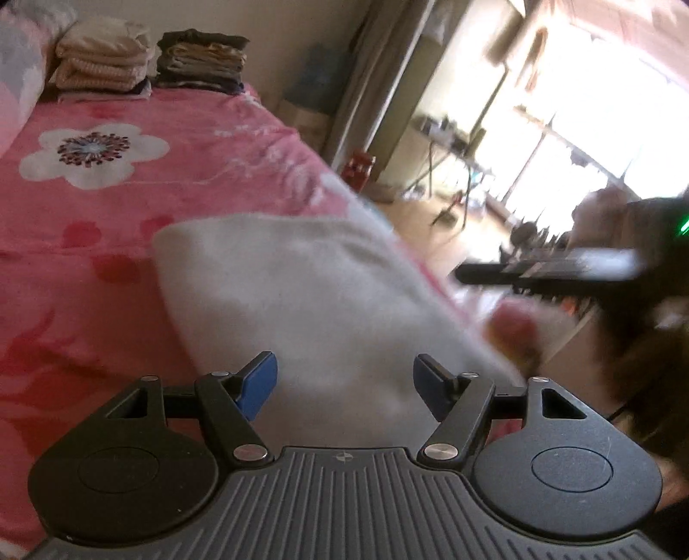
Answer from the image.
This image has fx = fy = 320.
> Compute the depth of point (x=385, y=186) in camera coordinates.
7.0 ft.
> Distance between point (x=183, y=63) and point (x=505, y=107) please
8.0 ft.
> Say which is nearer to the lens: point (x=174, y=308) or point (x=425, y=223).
Point (x=174, y=308).
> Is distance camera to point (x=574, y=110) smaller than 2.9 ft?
No.
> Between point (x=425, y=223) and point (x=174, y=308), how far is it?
6.4 ft.
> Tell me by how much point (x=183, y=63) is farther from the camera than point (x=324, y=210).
0.6 ft.
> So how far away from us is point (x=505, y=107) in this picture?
6.9 ft.
